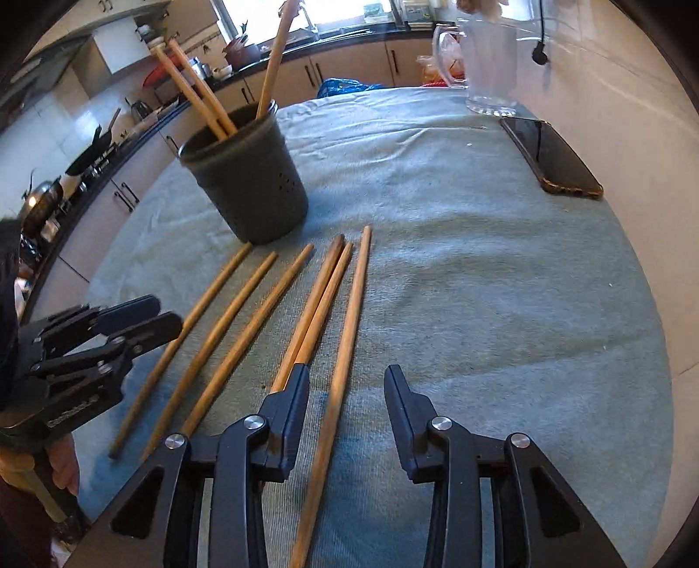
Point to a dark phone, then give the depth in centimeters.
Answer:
(551, 157), 18.9 centimeters

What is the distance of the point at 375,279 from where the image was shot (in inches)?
6.78

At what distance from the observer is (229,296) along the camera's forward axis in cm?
19.5

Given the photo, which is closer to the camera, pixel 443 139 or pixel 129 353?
pixel 129 353

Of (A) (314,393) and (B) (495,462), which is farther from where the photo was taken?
(A) (314,393)

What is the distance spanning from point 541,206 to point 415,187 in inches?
4.51

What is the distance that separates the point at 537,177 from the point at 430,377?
21.8cm

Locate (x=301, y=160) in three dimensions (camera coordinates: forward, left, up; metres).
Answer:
(0.276, 0.049, 0.162)

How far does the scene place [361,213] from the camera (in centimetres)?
20.7

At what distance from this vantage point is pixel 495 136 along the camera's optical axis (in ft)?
0.77

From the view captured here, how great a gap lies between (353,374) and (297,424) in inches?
2.31

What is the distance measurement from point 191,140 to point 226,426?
0.21 m

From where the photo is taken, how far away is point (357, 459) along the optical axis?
0.12m

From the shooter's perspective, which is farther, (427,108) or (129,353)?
(427,108)

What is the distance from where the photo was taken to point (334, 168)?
250 mm

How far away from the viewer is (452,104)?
29.5cm

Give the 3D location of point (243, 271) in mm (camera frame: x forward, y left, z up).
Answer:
(206, 82, 25)

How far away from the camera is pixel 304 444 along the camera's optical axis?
129 millimetres

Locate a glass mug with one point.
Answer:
(485, 66)
